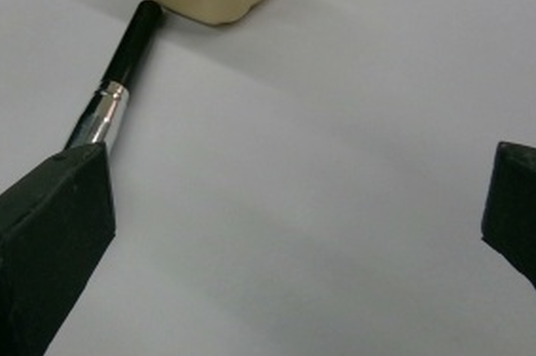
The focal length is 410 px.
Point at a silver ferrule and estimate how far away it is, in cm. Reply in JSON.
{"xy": [95, 129], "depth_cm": 19.2}
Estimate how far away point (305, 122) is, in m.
0.214
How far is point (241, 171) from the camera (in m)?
0.195
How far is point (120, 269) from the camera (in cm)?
16.5
